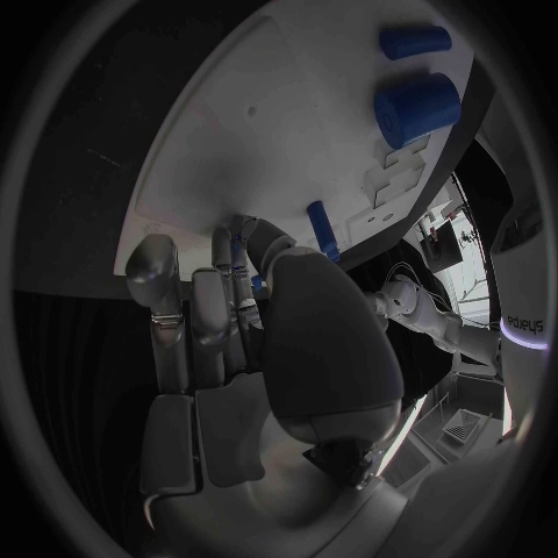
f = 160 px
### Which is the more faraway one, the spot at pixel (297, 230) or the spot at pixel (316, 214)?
The spot at pixel (297, 230)

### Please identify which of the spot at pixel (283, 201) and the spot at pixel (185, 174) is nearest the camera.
The spot at pixel (185, 174)

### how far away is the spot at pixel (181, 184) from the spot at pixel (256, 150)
Approximately 0.043 m

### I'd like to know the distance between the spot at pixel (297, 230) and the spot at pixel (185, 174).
Approximately 0.123 m

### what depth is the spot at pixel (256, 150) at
Approximately 0.074 m

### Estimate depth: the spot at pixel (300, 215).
Approximately 0.145 m

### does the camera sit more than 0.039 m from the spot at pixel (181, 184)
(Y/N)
Y

